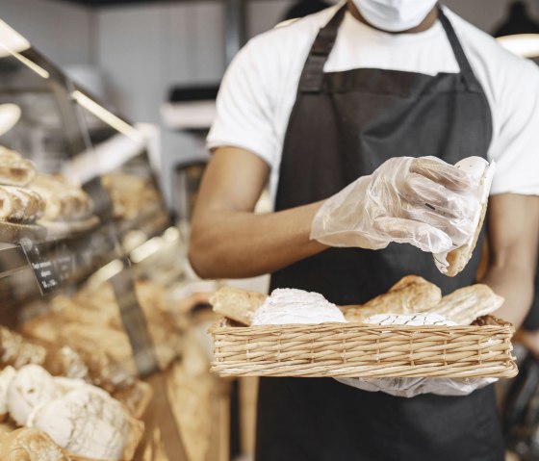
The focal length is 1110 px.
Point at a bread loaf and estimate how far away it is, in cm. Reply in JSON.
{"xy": [468, 246], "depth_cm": 134.8}
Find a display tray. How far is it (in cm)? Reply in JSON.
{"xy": [363, 351], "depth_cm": 133.7}
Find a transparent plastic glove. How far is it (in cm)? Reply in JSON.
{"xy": [401, 207], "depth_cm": 138.3}
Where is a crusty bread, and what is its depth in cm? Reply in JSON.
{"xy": [398, 299], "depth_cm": 154.8}
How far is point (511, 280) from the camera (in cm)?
176.1
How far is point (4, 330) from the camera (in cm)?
162.2
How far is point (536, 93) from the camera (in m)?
1.781
